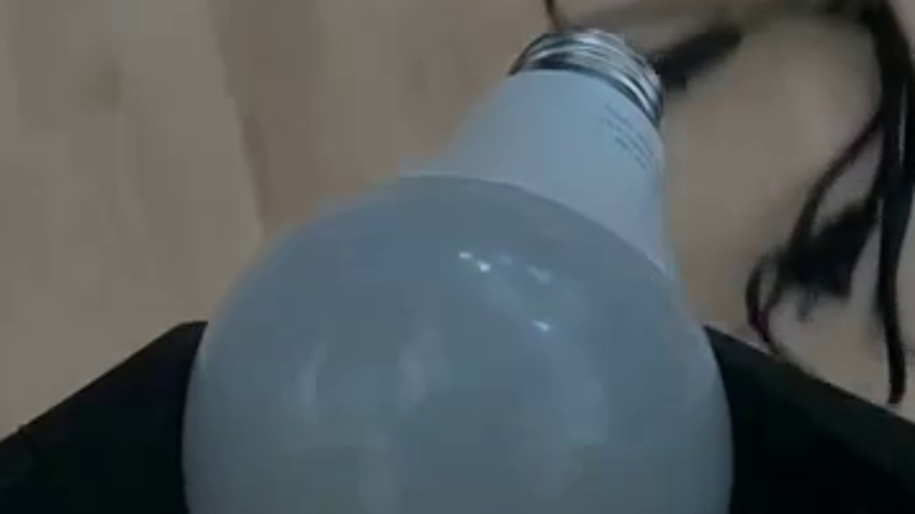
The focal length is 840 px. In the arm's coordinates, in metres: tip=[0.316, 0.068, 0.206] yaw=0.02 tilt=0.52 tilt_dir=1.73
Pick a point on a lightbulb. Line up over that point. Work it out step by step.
Lightbulb: at (453, 427)
Spot straight below the gripper: (442, 353)
Error right in the image ≈ 0.001 m
Error up in the image ≈ -0.006 m
Image right, in the arm's axes = (cos(yaw), sin(yaw)) = (cos(0.02), sin(0.02)) = (1.000, 0.020)
Image up, in the arm's axes = (-sin(yaw), cos(yaw)) = (-0.020, 1.000)
Move = error right × image right + error up × image up = 0.001 × (1.000, 0.020) + (-0.006) × (-0.020, 1.000) = (0.001, -0.006) m
Target = tip + move = (0.316, 0.068) + (0.001, -0.006) = (0.317, 0.062) m
Length of the move = √(0.001² + (-0.006)²) = 0.006 m
Lined up before the move (within 0.02 m)? 0.006 < 0.02, so yes
